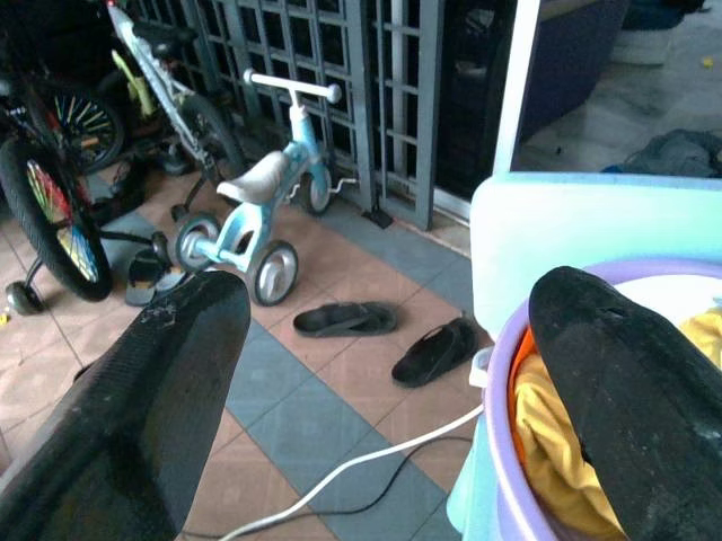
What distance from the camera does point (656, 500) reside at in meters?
0.065

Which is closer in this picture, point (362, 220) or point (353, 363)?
point (353, 363)

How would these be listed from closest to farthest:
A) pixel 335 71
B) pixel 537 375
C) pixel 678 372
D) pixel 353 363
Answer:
pixel 678 372
pixel 537 375
pixel 353 363
pixel 335 71

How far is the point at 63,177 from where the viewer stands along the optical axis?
45.71 inches

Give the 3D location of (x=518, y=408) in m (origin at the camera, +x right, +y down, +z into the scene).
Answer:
(0.100, 0.090, 0.291)

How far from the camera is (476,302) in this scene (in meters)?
0.475

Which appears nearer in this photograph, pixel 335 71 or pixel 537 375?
pixel 537 375

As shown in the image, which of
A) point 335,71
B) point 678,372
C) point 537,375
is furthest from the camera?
point 335,71

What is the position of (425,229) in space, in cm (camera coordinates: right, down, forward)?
(17.3, -10.8, 126.3)

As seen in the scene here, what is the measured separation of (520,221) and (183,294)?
380 mm

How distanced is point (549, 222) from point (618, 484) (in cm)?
36.4

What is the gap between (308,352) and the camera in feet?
3.445

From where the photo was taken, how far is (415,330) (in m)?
1.060

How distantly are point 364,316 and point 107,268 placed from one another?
28.65 inches

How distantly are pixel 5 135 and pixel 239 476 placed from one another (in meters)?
0.987

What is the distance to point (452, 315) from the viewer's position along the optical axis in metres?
1.084

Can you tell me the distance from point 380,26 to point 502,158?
42.7cm

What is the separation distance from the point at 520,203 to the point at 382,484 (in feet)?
2.097

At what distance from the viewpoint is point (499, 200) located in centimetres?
40.7

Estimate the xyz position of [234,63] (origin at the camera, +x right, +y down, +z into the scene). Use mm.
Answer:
(-432, -686, 1516)

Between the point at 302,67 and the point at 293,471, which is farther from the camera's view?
the point at 302,67

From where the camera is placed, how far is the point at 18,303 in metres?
1.135

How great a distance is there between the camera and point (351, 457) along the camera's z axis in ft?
2.881
